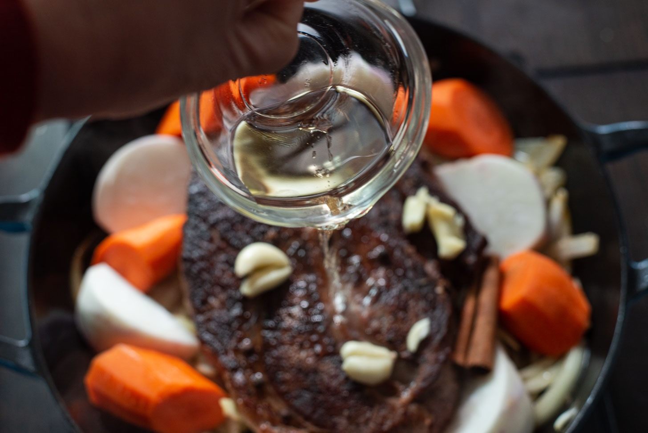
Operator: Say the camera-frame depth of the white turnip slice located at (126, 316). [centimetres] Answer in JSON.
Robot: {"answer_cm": 42.8}
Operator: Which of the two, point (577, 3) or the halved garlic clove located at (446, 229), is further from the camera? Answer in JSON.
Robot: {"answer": "point (577, 3)"}
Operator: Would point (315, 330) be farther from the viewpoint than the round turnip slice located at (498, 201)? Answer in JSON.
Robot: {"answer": false}
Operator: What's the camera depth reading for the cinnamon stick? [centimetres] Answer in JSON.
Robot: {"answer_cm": 42.9}
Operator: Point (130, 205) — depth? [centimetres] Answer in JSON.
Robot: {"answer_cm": 47.3}
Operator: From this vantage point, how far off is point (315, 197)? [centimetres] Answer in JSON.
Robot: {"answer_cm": 32.9}
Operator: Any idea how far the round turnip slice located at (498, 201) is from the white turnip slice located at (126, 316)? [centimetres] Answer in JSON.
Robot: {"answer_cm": 21.8}
